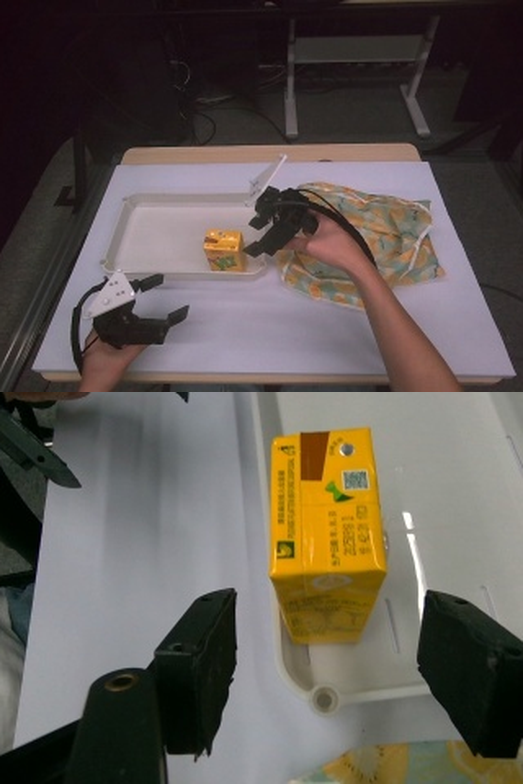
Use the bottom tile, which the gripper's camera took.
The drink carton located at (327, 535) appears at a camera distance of 13 cm.
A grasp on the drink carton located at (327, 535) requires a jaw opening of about 4 cm.
